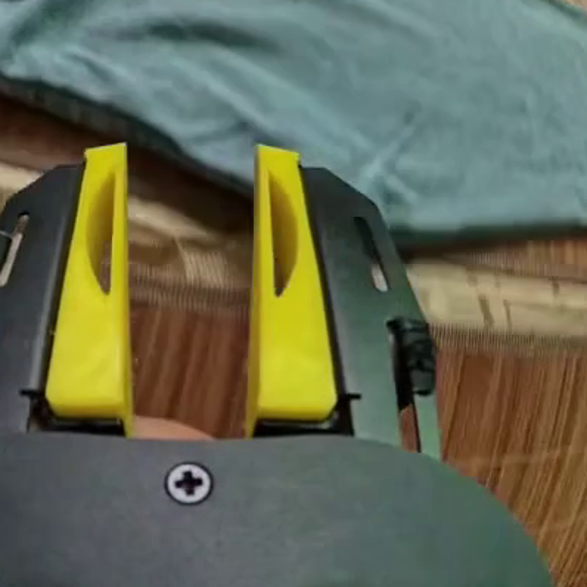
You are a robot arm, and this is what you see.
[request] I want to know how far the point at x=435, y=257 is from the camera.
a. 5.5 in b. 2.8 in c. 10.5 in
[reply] c.
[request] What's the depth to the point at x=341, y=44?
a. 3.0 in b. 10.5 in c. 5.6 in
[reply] b.
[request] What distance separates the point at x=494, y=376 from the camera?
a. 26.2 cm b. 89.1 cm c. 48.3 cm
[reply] a.
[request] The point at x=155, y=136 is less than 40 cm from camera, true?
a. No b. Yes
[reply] b.
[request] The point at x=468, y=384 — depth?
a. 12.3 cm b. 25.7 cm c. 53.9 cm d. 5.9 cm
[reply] b.
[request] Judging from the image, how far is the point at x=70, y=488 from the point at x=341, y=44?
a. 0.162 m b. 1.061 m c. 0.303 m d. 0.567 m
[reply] c.
